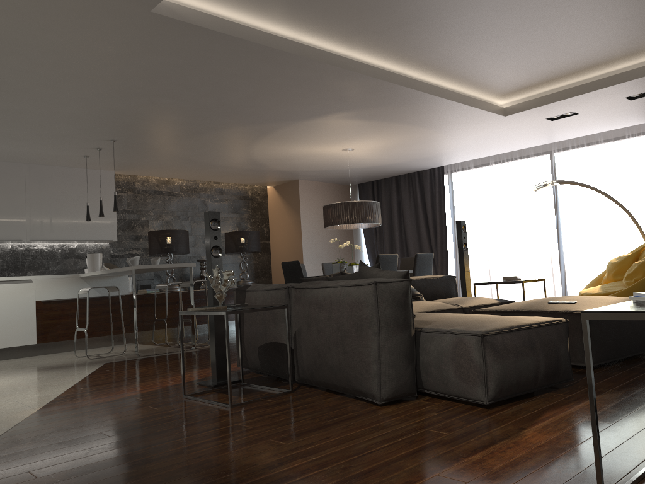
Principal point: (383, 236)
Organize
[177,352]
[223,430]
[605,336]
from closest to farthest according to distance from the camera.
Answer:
[223,430] < [605,336] < [177,352]

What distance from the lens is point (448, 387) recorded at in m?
2.98

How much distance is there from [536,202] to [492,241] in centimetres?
101

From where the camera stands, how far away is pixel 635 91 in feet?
19.6

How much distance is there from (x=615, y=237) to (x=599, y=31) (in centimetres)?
405

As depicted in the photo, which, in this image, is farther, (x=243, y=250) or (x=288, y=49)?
(x=243, y=250)

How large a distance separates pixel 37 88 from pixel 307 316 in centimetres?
326

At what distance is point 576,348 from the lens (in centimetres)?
364

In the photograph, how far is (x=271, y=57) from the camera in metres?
4.43

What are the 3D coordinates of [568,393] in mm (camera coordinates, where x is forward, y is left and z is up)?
(3009, -1004, -853)

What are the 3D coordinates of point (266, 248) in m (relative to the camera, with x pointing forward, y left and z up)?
(10.30, 2.17, -0.23)

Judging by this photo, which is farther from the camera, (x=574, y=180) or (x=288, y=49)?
(x=574, y=180)

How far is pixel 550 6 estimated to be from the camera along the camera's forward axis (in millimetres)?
4288

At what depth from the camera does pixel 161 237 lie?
8.35 metres

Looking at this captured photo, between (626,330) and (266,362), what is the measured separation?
8.43 ft

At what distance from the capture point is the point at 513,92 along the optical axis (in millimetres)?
6350

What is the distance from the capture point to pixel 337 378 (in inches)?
130

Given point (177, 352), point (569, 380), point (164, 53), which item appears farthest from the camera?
point (177, 352)

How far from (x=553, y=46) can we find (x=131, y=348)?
6085 millimetres

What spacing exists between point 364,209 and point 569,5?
12.5 feet

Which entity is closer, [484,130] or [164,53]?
[164,53]

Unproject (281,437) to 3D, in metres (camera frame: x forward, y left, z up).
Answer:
(2.53, 0.47, -0.92)

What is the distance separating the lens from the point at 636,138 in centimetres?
795
